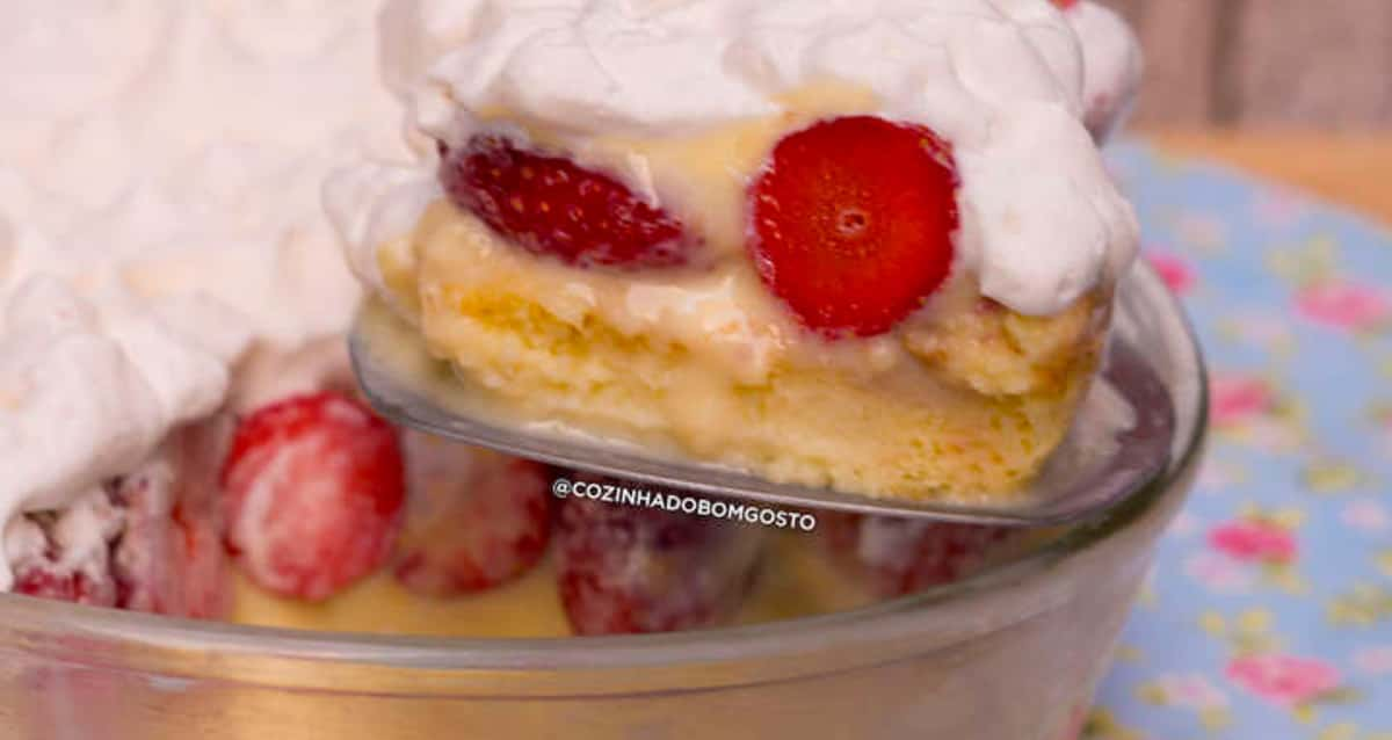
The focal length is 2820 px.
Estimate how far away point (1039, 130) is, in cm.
35.2
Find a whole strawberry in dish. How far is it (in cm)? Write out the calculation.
Pixel: (313, 495)
Endpoints: (288, 595), (335, 392)
Size in pixels = √((335 - 288)² + (595 - 392)²) = 208 px
Physical size ≈ 3.1 cm
Distance = focal length × physical size / size in pixels = 2820 × 3.1 / 208 = 42.0 cm
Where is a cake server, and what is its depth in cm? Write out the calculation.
Pixel: (550, 442)
Endpoints: (371, 404), (1157, 470)
Size in pixels = √((1157 - 371)² + (470 - 404)²) = 789 px
Physical size ≈ 10.5 cm
Distance = focal length × physical size / size in pixels = 2820 × 10.5 / 789 = 37.5 cm
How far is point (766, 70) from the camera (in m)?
0.355
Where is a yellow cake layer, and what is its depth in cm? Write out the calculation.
Pixel: (754, 369)
Endpoints: (398, 302), (1066, 425)
Size in pixels = √((1066 - 398)² + (425 - 302)²) = 679 px
Physical size ≈ 8.8 cm
Distance = focal length × physical size / size in pixels = 2820 × 8.8 / 679 = 36.5 cm
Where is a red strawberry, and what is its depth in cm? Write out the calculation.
Pixel: (559, 207)
Endpoints: (443, 161), (684, 253)
Size in pixels = √((684 - 443)² + (253 - 161)²) = 258 px
Physical size ≈ 3.3 cm
Distance = focal length × physical size / size in pixels = 2820 × 3.3 / 258 = 36.1 cm
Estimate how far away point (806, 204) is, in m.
0.351
